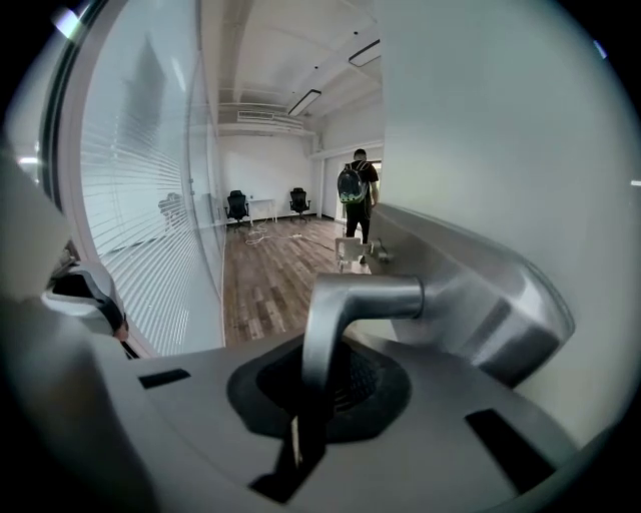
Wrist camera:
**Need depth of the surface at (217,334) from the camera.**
0.91 meters

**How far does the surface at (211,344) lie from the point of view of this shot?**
0.73 meters

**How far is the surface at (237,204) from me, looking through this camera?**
3.67 meters

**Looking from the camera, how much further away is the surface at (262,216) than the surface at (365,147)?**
1.51 meters

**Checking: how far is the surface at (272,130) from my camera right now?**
3.39 meters

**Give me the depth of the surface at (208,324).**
0.81 meters

